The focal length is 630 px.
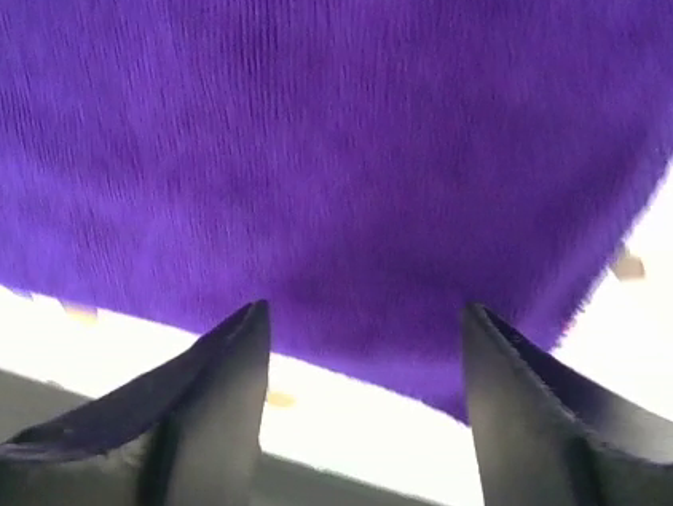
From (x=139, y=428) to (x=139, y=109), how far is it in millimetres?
89

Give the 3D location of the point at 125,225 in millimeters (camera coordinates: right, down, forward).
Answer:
(-56, -7, 170)

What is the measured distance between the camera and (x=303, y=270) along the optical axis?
0.542ft

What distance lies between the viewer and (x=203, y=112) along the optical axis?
0.140 meters

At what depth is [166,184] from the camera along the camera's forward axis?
0.157 m

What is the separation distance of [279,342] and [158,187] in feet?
0.184

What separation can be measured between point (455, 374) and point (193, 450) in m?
0.097

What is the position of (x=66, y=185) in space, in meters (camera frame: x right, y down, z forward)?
(-0.070, -0.017, 0.165)

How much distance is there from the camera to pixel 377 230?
0.494ft

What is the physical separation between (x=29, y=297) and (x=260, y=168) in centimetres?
11.0

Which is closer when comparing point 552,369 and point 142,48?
point 552,369

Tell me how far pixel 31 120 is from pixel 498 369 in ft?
0.395

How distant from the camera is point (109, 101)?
0.144m

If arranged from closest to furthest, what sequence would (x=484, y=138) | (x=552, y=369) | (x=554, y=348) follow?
(x=552, y=369) → (x=484, y=138) → (x=554, y=348)

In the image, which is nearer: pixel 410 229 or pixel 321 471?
pixel 410 229

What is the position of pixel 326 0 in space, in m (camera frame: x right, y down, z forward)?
(-0.002, -0.047, 0.116)

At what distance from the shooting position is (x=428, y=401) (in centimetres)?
18.2

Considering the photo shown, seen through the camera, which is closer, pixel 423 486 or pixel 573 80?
pixel 573 80

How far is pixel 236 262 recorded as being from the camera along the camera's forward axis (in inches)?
6.64

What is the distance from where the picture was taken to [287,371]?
0.669 feet

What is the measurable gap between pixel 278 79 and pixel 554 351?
0.310ft

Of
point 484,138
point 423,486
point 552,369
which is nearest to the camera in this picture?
point 552,369

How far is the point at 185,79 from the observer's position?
0.446 ft
